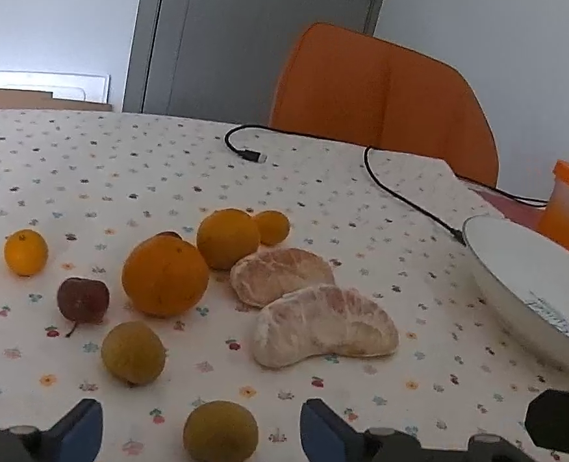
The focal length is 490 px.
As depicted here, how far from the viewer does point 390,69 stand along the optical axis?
0.871 metres

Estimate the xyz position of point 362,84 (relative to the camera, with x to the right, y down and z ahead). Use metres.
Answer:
(0.143, -0.262, 0.831)

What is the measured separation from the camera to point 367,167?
0.557 meters

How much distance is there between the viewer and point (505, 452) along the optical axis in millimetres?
84

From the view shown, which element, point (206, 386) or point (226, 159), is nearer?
point (206, 386)

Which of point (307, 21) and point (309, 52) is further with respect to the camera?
point (307, 21)

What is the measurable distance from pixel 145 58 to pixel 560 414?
66.86 inches

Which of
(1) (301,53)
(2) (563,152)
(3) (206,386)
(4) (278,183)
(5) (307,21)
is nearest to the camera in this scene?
(3) (206,386)

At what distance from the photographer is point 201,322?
0.245 meters

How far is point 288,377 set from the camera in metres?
0.226

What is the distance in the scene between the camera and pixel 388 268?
356 mm

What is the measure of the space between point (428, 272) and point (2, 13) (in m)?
1.622

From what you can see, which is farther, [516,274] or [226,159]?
[226,159]

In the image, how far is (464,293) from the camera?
0.365 metres

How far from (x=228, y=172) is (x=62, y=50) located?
1388 millimetres

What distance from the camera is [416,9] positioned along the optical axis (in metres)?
1.563

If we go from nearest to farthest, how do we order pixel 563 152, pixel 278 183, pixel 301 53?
1. pixel 278 183
2. pixel 301 53
3. pixel 563 152

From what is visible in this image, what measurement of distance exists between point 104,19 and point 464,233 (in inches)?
60.21

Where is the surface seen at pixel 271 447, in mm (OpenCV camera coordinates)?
(-3, 89, 186)

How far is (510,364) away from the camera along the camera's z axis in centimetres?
29.4

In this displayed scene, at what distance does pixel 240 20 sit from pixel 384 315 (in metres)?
1.595

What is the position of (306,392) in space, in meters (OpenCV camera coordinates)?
(0.012, 0.076, 0.221)
